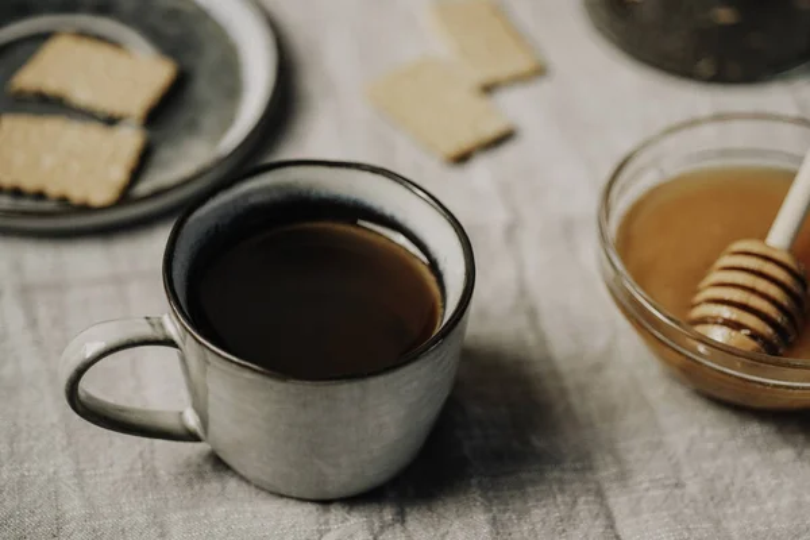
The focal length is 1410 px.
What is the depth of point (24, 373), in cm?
44.8
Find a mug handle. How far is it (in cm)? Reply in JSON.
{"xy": [111, 411], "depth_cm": 40.1}
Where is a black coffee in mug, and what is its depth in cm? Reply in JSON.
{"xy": [316, 297], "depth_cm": 41.8}
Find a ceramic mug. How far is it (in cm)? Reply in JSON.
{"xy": [280, 404], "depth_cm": 37.0}
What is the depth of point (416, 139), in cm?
54.5
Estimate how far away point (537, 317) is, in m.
0.483
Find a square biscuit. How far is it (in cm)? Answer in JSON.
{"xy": [96, 77], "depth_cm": 54.0}
